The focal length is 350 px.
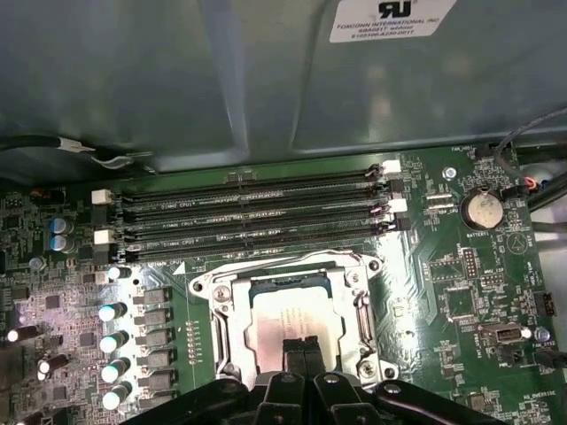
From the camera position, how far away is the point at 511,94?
14.6cm

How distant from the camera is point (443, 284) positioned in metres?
0.192

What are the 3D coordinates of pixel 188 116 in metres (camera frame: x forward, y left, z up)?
(0.137, 0.037, 0.039)

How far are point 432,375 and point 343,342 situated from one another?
5.3 centimetres

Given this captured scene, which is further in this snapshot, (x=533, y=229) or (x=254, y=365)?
(x=533, y=229)

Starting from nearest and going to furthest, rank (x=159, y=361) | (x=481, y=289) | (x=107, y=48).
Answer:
(x=107, y=48)
(x=159, y=361)
(x=481, y=289)

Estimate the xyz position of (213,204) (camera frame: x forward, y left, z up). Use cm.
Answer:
(18.9, 3.7, 0.6)

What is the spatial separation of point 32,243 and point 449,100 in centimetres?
21.4

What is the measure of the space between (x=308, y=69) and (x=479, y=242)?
0.147 m

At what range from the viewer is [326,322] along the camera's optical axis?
178 millimetres

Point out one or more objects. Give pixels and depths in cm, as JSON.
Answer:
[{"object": "silver cpu cover", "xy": [359, 310], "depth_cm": 18.1}]

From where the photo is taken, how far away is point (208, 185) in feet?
0.625

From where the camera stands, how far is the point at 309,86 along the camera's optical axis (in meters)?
0.121

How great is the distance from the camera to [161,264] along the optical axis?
18.5 cm

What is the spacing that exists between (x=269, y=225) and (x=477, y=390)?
0.141 meters

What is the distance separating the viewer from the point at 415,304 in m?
0.189

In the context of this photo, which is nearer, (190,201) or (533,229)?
(190,201)

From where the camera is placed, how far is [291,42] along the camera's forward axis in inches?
3.78
